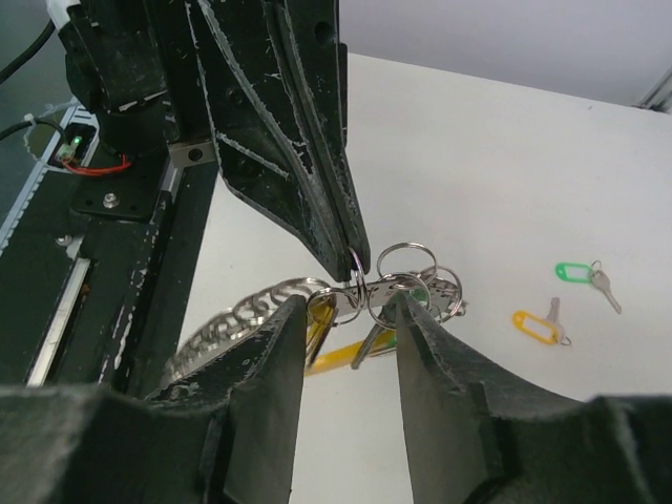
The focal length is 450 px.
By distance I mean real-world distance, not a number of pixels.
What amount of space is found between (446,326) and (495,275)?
8.8 centimetres

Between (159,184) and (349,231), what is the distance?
36.0 cm

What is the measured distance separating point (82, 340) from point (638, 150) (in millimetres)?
736

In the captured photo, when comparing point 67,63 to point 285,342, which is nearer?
point 285,342

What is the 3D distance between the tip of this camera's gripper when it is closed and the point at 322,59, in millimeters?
83

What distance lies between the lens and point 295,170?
5.87 inches

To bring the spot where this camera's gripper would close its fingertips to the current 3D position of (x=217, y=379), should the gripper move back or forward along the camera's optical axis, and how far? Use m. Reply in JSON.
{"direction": "back", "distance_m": 0.068}

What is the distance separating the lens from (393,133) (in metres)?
0.568

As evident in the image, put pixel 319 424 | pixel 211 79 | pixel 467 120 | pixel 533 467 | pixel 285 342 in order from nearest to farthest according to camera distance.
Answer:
pixel 533 467 → pixel 285 342 → pixel 211 79 → pixel 319 424 → pixel 467 120

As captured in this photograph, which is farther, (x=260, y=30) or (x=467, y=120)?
(x=467, y=120)

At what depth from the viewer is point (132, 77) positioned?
1.213ft

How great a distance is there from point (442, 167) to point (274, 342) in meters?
0.487

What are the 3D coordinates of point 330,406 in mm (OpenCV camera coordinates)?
(-4, 127, 371)

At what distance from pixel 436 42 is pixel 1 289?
0.645 meters

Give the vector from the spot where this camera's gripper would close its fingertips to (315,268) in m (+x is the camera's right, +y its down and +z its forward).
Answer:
(-0.025, -0.001, 0.294)

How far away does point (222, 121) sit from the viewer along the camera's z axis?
179mm

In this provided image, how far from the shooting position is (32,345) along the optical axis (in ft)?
1.176

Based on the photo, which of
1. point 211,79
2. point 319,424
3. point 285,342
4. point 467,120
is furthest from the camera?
point 467,120

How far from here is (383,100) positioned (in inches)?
23.70

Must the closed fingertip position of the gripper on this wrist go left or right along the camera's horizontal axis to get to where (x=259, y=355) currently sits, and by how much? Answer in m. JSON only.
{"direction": "left", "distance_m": 0.021}

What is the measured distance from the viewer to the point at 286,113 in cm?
14.9

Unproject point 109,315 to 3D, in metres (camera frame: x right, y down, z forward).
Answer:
(-0.188, 0.053, 0.382)

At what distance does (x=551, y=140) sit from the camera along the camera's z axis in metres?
0.616

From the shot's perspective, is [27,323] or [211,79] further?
[27,323]

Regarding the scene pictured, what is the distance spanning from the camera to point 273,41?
149mm

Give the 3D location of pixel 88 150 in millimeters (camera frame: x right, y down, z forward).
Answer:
(-251, -103, 469)

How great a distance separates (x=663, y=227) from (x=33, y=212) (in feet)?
2.327
